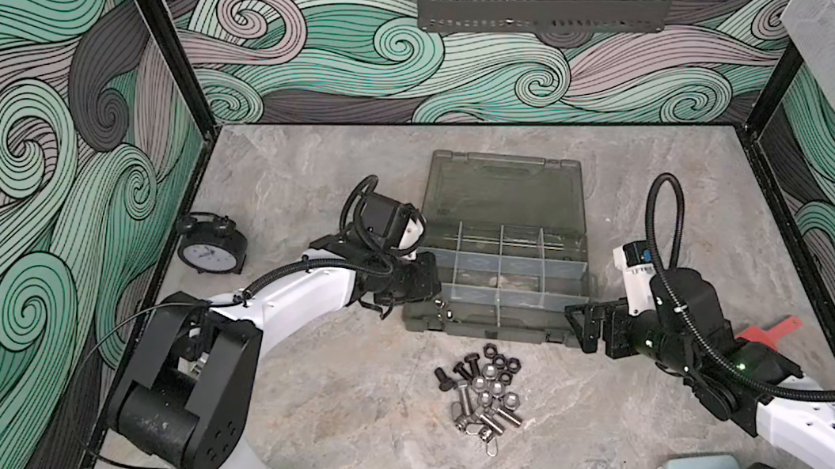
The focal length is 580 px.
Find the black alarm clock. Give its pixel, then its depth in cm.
(211, 243), 94.6 cm
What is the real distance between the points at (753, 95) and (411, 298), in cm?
87.5
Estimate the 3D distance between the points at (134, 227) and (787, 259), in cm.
116.0
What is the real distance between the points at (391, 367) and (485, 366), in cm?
14.7
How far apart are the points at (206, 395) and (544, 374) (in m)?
0.569
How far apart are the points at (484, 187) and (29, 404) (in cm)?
78.2
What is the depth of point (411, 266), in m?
0.815
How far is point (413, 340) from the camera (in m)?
0.931
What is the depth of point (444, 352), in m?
0.918
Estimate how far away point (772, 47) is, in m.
1.127
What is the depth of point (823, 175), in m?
1.057
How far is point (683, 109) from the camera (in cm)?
125.0
